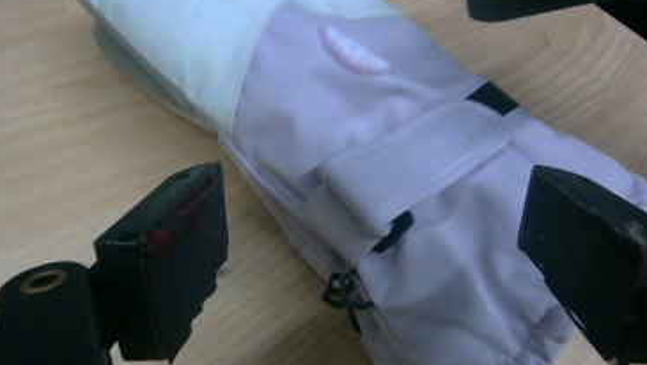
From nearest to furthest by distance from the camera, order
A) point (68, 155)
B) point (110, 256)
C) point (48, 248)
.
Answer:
point (110, 256)
point (48, 248)
point (68, 155)

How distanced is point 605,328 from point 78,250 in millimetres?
172

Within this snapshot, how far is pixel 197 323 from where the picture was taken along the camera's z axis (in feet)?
0.490

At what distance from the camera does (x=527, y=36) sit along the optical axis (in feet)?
0.946

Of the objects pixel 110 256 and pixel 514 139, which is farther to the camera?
pixel 514 139

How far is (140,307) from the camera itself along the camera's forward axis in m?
0.065

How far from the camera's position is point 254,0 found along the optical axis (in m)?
0.130

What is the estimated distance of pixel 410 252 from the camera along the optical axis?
112 mm

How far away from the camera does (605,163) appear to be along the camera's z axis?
120 mm

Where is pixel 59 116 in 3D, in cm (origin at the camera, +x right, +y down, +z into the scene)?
(-12.6, -3.2, 18.6)

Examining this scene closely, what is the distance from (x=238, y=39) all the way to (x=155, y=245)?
8.1cm

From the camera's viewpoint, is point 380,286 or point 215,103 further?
point 215,103

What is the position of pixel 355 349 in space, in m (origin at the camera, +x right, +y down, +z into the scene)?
(0.013, 0.066, 0.153)

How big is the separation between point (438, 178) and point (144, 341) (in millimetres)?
83

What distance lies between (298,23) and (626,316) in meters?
0.113

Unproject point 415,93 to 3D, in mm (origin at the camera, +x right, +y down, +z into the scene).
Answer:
(30, -30, 125)

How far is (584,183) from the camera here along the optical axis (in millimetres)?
80

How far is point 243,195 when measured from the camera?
0.180 meters

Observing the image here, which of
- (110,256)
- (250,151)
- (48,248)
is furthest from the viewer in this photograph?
(48,248)

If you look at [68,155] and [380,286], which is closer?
[380,286]

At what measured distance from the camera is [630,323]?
63 millimetres

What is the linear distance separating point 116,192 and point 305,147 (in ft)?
0.324

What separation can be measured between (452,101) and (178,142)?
0.430 ft
